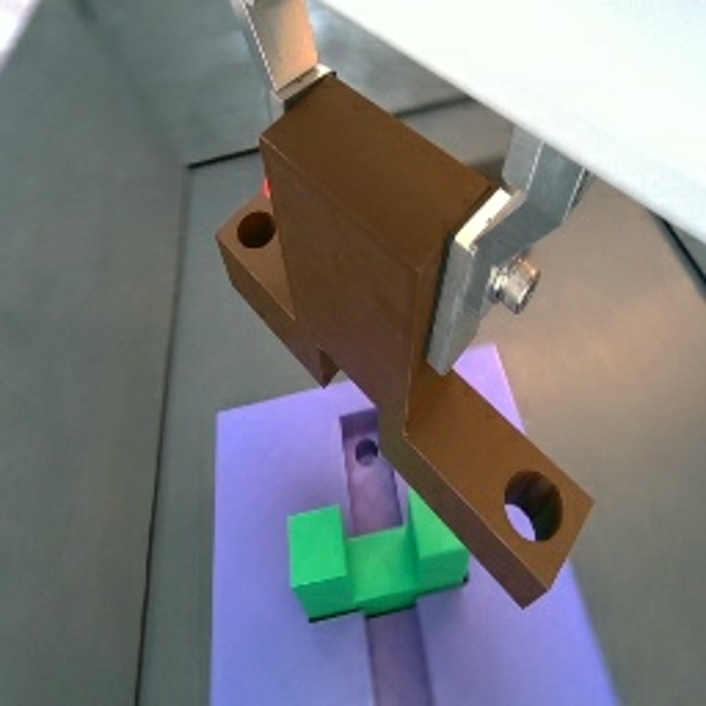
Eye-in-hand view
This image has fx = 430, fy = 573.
Q: The surface at (346,547) or the surface at (73,351), farther from camera?
A: the surface at (73,351)
Q: Which has the larger depth value, the surface at (674,497) or the surface at (635,244)?
A: the surface at (635,244)
Q: Compute the depth of the surface at (177,406) in camera coordinates.
A: approximately 42.6 centimeters
Q: Can you tell how far the surface at (643,572) is from the camera?
A: approximately 31.1 centimeters
